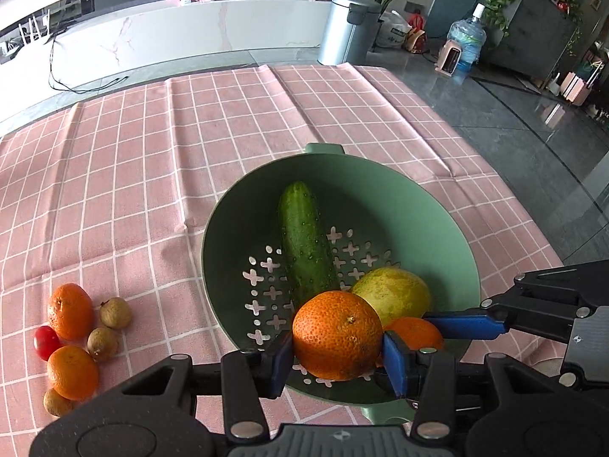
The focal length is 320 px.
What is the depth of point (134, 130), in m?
0.331
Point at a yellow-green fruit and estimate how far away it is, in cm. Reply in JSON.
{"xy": [390, 293], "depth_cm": 21.8}
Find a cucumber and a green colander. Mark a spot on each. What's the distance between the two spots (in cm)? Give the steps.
Cucumber: pixel (305, 242), depth ≈ 23.0 cm
Green colander: pixel (382, 191), depth ≈ 27.3 cm
Offset in the image plane ≈ 7.8 cm
Depth offset = 27.3 - 23.0 = 4.3 cm
Straight-line distance = √(offset in the image plane² + depth offset²) = √(7.8² + 4.3²) = 8.9 cm
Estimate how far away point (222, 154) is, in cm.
33.9
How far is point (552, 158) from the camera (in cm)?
155.4
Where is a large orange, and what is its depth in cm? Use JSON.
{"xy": [337, 336], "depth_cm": 13.2}
